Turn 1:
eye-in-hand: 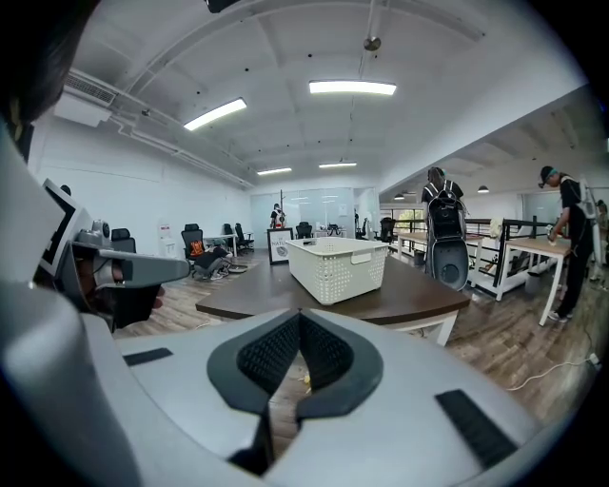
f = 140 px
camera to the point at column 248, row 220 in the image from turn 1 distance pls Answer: The camera is 600 centimeters from the point at column 248, row 220 in the image from turn 1.
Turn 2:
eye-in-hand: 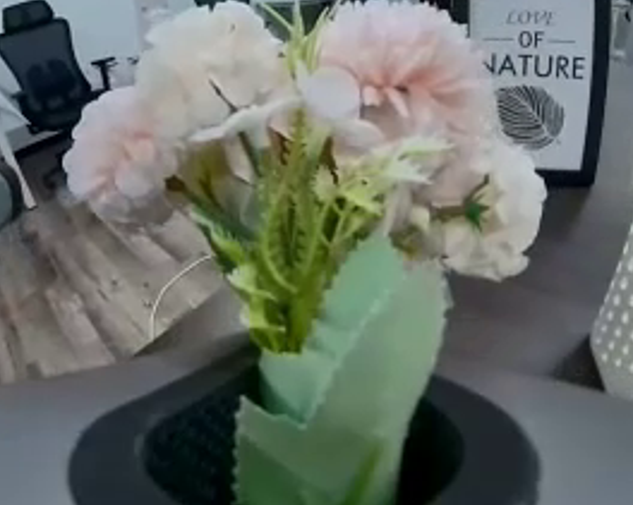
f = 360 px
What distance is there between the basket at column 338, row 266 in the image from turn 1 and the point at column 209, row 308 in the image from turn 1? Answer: 38 centimeters or so.
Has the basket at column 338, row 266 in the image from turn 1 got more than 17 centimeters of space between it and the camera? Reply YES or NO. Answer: YES
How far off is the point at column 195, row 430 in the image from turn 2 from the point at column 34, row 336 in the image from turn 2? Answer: About 156 centimeters.
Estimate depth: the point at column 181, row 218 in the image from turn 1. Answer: Estimated at 301 centimeters.
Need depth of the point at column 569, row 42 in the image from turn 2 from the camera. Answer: Estimated at 25 centimeters.
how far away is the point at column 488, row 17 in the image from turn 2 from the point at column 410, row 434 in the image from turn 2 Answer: They're about 33 centimeters apart.
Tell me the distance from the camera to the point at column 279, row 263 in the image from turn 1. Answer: 81 centimeters or so.
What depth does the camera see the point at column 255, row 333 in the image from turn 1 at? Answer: Maybe 7 centimeters.
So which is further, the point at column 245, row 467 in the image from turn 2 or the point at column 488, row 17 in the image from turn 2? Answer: The point at column 488, row 17 in the image from turn 2 is further.
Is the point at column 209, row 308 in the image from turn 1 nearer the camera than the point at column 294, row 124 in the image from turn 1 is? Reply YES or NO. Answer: YES
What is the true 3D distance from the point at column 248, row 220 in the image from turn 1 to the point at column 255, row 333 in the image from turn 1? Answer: I get 640 centimeters.
